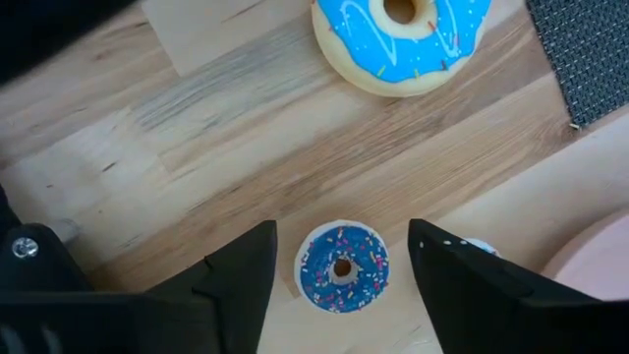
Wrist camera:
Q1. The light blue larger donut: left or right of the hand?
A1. right

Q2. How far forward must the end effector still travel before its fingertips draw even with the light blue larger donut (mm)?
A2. 59 millimetres

